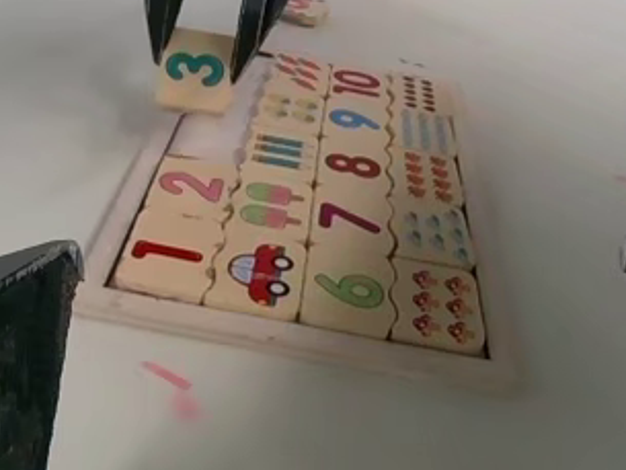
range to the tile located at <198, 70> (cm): 30.6
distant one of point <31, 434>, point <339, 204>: point <339, 204>
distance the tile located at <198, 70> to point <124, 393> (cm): 14.4
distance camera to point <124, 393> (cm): 20.5
